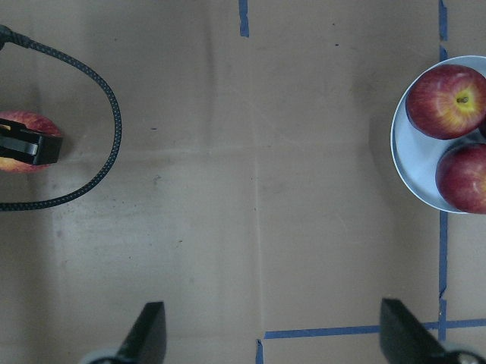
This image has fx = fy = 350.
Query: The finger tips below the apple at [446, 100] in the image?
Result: yes
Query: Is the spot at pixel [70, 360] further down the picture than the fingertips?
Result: yes
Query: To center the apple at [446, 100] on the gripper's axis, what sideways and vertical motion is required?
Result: 19 cm to the right and 12 cm up
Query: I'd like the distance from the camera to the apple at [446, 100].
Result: 35 cm
